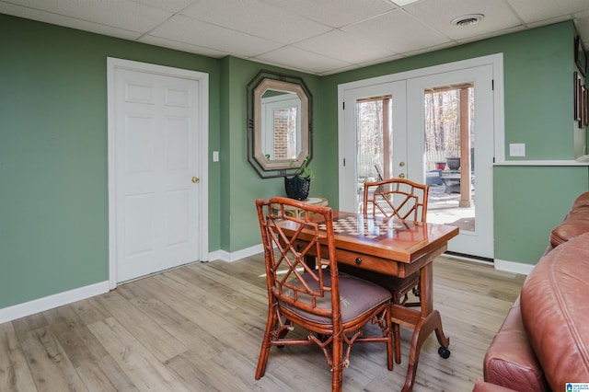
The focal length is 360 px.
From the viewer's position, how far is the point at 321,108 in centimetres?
501

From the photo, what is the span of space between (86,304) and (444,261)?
3.38 m

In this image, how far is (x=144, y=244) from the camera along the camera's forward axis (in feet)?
11.5

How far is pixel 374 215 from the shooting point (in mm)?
2580

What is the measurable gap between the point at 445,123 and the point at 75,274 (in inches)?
150

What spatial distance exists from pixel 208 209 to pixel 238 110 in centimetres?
114

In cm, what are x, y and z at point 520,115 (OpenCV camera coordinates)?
(210, -75, 333)

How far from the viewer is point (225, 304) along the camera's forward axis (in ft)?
9.34

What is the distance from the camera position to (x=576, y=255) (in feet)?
3.16

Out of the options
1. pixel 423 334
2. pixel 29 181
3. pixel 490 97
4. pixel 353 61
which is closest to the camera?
pixel 423 334

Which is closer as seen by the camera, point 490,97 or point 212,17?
point 212,17

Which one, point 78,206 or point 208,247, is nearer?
point 78,206

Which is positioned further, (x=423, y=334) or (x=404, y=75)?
(x=404, y=75)

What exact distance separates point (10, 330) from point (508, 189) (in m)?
4.23

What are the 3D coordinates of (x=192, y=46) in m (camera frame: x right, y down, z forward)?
(-1.00, -1.46, 3.51)

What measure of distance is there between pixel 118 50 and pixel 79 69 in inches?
15.7

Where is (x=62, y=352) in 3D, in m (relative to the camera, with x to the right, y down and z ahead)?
(-1.41, 0.95, 2.17)

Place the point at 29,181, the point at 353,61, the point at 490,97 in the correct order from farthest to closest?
the point at 353,61
the point at 490,97
the point at 29,181

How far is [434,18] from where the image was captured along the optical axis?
292 cm

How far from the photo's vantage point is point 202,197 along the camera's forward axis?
154 inches

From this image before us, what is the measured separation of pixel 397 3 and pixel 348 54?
1.32m

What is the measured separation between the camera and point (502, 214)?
350cm

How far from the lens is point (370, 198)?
4645mm
